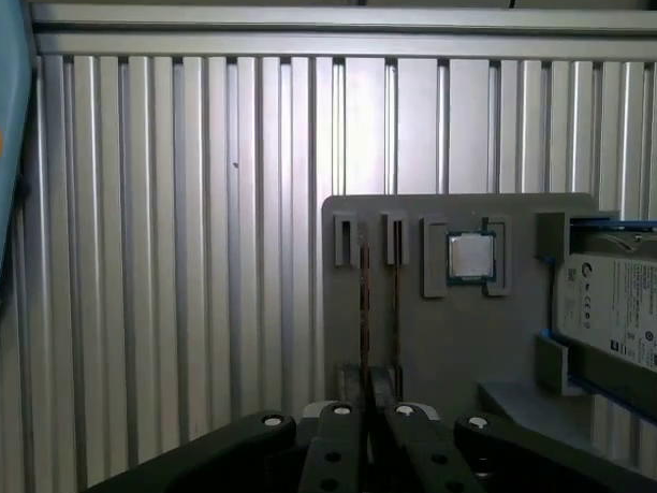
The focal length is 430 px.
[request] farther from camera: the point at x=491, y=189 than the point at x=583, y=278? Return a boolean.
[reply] True
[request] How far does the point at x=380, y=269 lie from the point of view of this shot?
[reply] 31.2 centimeters.
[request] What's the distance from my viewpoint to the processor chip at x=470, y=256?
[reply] 30.2 centimeters.
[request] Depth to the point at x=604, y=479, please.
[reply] 7.8 centimeters.
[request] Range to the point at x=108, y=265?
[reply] 31.8 centimeters.
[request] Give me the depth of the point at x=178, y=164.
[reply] 31.6 centimeters.
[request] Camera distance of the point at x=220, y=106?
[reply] 31.4 centimeters.
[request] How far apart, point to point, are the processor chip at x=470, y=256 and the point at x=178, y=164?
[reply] 22.4 centimeters.
